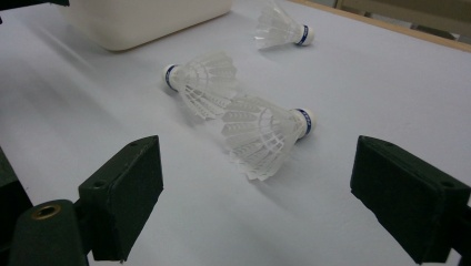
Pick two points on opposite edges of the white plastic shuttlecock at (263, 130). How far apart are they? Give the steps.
Physical span: about 5.8 cm
Endpoints: (231, 103), (289, 152)
Span in pixels = sqrt((289 - 231)^2 + (152 - 103)^2) = 76 px
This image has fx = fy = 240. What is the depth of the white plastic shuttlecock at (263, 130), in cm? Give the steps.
Distance from the camera = focal length * physical span / span in pixels = 240 * 5.8 / 76 = 18.3 cm
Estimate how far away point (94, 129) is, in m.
0.222
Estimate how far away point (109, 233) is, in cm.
6.5
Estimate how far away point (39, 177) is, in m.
0.183
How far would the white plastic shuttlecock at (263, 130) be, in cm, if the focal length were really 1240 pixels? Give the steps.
Distance from the camera = focal length * physical span / span in pixels = 1240 * 5.8 / 76 = 94.6 cm
